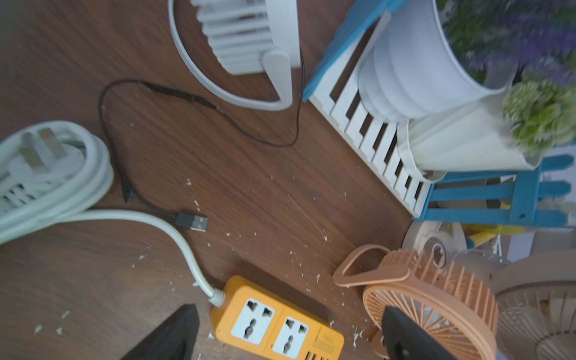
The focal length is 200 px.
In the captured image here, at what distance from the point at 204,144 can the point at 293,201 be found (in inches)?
4.62

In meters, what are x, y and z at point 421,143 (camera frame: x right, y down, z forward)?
(0.187, -0.064, 0.282)

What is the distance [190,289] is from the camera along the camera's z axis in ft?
0.640

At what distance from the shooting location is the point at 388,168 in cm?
29.7

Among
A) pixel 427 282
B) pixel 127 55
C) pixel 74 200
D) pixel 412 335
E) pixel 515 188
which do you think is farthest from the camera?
pixel 515 188

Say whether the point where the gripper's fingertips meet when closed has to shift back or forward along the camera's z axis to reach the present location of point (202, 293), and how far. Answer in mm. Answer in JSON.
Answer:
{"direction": "forward", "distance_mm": 106}

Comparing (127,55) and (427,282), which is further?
(427,282)

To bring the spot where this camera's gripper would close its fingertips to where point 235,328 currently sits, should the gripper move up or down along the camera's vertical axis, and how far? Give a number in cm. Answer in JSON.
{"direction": "down", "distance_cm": 6.7}

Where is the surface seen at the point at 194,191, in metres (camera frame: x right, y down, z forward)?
(-0.093, -0.001, 0.202)

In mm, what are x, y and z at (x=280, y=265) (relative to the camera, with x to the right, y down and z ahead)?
(-9, 83, 245)

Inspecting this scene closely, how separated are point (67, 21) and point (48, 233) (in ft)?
0.495

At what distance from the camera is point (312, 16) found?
0.852ft

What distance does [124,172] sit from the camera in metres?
0.170

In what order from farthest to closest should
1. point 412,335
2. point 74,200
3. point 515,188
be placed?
point 515,188, point 74,200, point 412,335

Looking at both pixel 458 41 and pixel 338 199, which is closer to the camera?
pixel 458 41

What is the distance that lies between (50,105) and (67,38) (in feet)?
0.167

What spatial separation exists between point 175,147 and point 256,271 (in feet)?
0.489

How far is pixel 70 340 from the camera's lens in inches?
5.88

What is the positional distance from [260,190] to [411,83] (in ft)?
0.623

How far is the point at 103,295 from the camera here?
16.0 cm

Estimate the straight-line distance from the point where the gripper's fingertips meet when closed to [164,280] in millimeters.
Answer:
146

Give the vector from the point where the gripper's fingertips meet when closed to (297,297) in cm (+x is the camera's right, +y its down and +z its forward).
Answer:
(1.2, 7.2, 15.9)

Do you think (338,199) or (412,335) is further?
(338,199)

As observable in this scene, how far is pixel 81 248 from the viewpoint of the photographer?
0.154m

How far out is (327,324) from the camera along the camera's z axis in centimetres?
25.2

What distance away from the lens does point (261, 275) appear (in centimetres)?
23.4

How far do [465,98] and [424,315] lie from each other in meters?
0.203
